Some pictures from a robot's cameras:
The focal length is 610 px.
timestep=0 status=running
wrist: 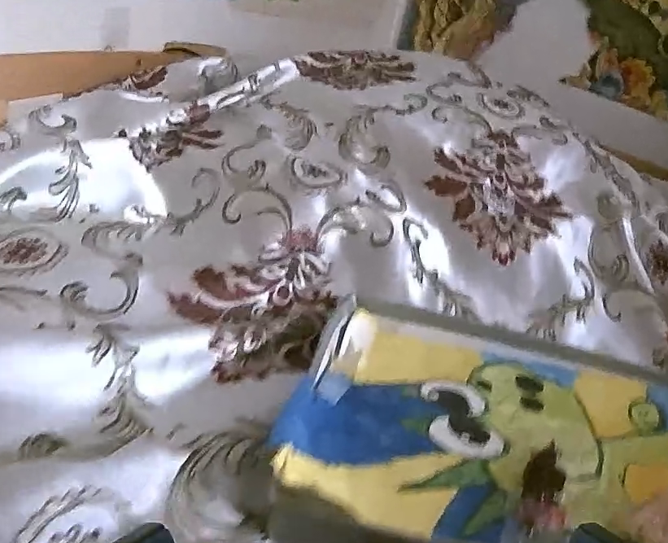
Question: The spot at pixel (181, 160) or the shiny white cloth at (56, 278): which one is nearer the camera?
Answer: The shiny white cloth at (56, 278).

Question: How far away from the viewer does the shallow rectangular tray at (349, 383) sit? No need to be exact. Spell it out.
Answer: Forty-four centimetres.

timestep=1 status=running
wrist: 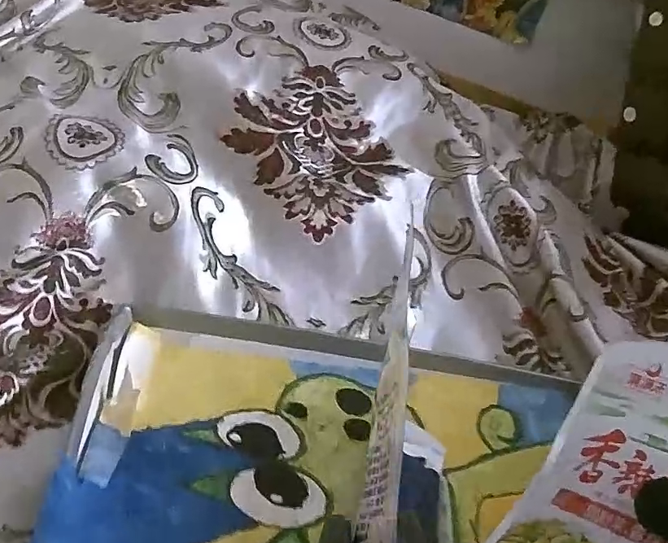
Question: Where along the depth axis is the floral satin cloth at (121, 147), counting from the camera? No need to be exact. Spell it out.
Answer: Forty-five centimetres.

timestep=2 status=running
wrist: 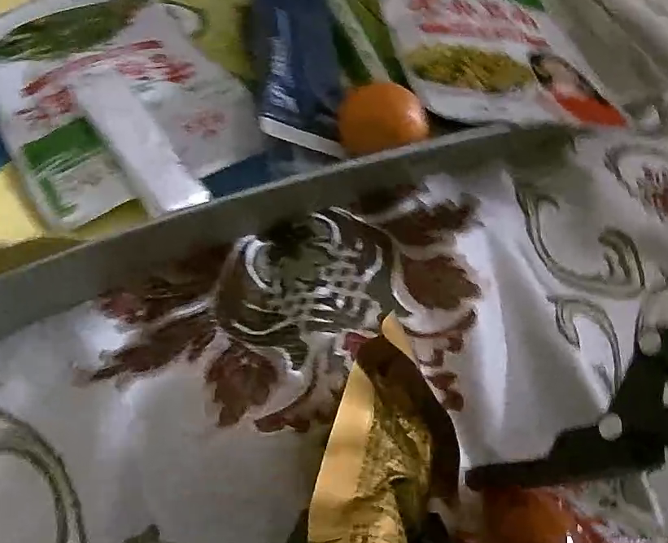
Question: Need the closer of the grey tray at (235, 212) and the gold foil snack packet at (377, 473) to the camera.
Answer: The gold foil snack packet.

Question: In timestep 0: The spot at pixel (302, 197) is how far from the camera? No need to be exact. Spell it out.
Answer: Fifty-eight centimetres.

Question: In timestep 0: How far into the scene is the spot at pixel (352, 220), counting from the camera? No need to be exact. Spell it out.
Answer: Fifty-seven centimetres.

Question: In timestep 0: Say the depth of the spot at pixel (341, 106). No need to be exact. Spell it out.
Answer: Seventy-two centimetres.

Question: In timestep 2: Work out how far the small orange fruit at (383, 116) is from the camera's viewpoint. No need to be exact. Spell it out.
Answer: Twenty-three centimetres.

